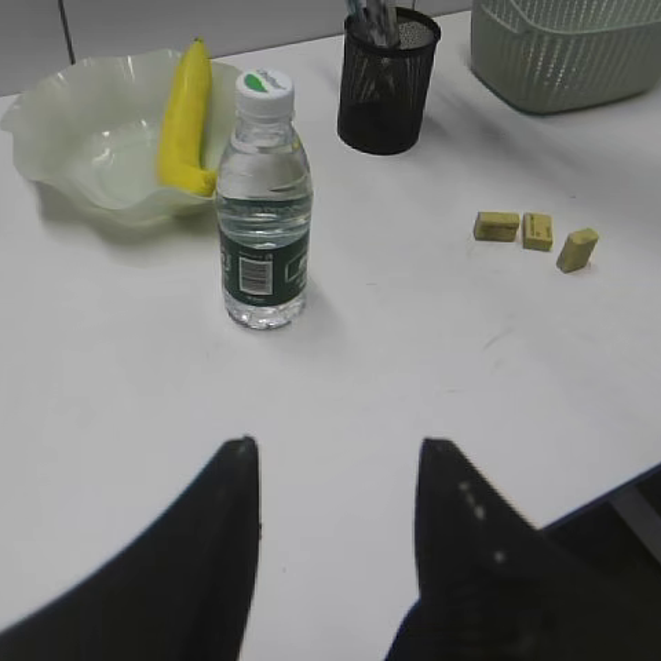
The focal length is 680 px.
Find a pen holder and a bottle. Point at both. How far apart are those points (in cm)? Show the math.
Pen holder: at (384, 81), depth ≈ 56.9 cm
Bottle: at (265, 186), depth ≈ 38.3 cm
Difference in the image plane ≈ 14.7 cm
Depth difference = 56.9 - 38.3 = 18.6 cm
Total distance = sqrt(difference in the image plane^2 + depth difference^2) = sqrt(14.7^2 + 18.6^2) = 23.7 cm
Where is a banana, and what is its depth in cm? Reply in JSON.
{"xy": [179, 171], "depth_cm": 51.7}
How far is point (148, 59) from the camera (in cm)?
60.9
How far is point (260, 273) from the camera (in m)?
0.42
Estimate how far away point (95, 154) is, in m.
0.59
